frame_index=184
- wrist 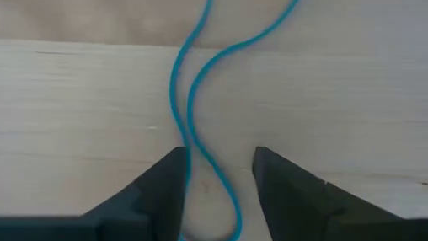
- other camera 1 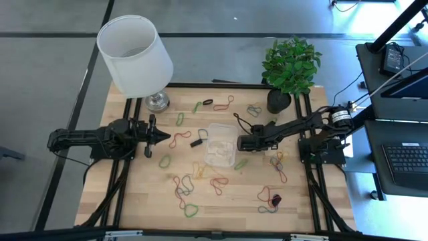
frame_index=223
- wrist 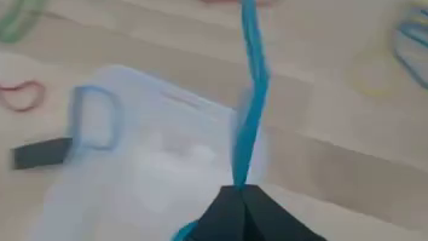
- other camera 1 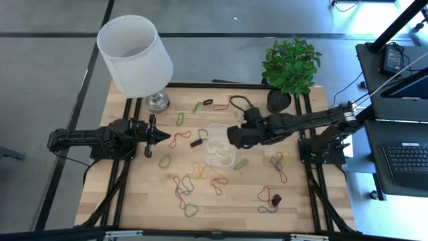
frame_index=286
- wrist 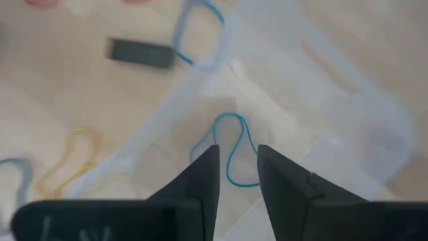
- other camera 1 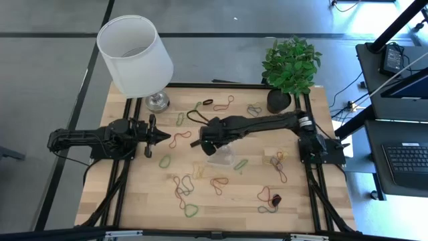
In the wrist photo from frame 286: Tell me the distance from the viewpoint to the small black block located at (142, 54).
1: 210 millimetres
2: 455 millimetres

1

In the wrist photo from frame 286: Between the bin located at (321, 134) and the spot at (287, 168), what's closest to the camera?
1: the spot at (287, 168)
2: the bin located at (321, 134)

1

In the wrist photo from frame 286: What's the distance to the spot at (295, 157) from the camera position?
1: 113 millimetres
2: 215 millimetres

2

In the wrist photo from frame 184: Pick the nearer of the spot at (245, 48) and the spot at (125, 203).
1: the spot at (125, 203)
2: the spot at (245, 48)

1

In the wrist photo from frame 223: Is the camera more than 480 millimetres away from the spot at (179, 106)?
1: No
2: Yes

1

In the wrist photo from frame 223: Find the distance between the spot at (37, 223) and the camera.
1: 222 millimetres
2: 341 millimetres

2

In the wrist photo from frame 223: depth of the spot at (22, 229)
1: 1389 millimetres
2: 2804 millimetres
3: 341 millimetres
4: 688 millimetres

3

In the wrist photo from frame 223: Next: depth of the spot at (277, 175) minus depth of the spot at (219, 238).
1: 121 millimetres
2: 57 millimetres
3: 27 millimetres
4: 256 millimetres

4

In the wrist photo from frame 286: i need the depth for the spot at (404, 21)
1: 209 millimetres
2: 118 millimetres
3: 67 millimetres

1

